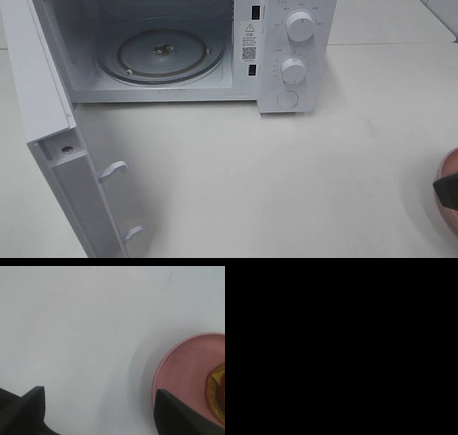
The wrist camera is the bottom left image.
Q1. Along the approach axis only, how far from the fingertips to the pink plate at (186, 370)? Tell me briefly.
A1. About 0.176 m.

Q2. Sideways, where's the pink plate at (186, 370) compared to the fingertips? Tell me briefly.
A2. Something like 0.140 m to the right.

